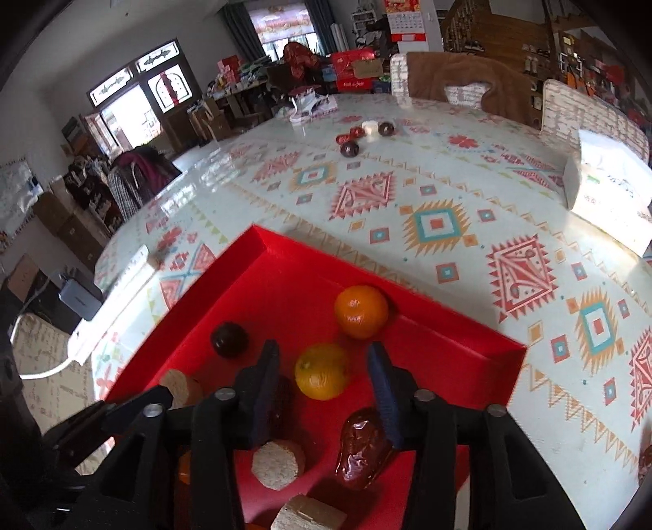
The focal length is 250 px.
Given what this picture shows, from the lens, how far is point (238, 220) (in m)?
0.30

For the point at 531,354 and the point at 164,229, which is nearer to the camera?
the point at 531,354

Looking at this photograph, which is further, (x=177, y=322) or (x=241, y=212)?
(x=241, y=212)

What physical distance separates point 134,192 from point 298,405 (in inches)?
42.86

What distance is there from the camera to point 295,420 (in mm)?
143

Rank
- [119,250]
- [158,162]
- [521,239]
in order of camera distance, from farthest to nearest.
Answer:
[158,162] > [119,250] > [521,239]

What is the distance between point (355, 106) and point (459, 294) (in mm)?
564

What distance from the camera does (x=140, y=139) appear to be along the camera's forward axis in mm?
3211

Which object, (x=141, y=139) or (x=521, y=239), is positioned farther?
(x=141, y=139)

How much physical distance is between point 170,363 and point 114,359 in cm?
12.2

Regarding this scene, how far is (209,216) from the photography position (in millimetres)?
338

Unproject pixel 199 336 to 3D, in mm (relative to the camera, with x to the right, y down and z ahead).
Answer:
(-112, 50, 205)

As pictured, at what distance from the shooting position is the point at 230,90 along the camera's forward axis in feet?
9.67

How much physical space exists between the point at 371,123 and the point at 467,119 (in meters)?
0.21

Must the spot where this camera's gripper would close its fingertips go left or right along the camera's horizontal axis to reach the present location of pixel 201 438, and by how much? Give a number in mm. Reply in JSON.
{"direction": "left", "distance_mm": 35}

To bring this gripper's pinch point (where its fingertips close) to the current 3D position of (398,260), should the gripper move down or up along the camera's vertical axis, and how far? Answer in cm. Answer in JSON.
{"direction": "up", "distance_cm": 5.4}

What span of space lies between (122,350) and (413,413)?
320mm

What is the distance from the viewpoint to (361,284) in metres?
0.16

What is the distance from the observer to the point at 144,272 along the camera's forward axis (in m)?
0.28

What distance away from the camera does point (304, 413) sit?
145 mm

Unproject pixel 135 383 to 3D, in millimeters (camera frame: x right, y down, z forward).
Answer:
(-176, 95, 173)

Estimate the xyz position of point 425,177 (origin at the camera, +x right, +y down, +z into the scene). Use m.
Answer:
(0.123, -0.123, 0.261)

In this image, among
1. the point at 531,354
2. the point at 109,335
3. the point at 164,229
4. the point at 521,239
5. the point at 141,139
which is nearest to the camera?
the point at 531,354

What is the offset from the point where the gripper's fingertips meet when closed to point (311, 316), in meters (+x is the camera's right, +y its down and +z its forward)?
(-0.009, -0.010, 0.058)

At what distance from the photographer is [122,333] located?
0.803 feet

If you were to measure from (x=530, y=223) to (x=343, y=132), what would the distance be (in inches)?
13.91

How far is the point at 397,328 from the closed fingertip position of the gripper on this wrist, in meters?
0.06
